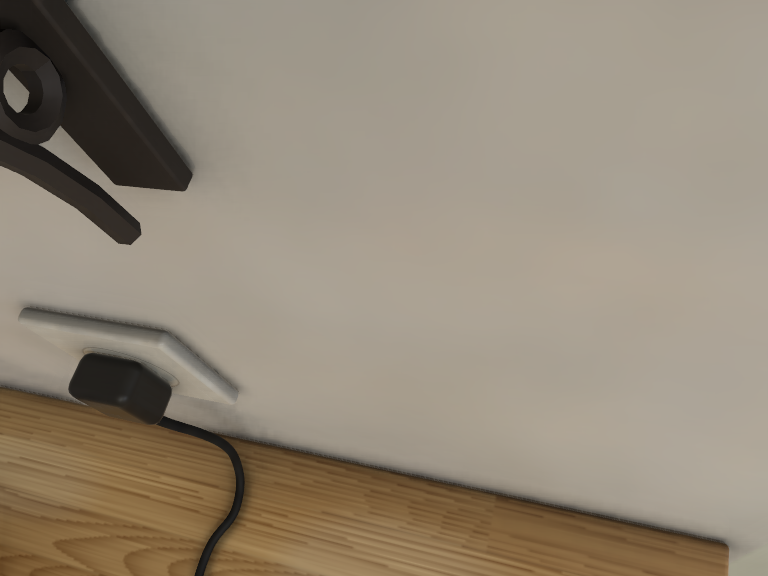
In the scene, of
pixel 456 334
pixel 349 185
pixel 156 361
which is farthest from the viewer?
pixel 156 361

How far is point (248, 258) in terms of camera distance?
0.703 feet

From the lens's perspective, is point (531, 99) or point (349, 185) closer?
point (531, 99)

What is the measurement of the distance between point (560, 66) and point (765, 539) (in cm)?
36.6

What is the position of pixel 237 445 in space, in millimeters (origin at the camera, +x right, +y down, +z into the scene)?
(-108, 116, 501)

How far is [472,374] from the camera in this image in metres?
0.258

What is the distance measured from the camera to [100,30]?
0.441ft

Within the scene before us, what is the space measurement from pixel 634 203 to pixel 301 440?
0.357 metres

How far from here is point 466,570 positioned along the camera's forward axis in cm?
42.8

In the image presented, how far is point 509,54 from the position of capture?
114mm

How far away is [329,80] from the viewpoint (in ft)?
0.429

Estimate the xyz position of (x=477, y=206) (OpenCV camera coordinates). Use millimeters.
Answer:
(22, -19, 156)

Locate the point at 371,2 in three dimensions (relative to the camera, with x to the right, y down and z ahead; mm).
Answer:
(-2, -47, 111)

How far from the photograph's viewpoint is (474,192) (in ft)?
0.497

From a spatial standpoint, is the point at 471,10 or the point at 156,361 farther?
the point at 156,361

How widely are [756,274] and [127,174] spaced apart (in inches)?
5.95

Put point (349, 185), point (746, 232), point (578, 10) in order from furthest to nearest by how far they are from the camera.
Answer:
point (349, 185)
point (746, 232)
point (578, 10)

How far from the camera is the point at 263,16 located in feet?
0.394

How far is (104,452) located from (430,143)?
1.539 ft

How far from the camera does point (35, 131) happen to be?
13.4 centimetres

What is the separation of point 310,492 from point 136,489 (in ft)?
0.443

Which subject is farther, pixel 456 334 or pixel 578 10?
pixel 456 334

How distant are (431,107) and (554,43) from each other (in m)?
0.028
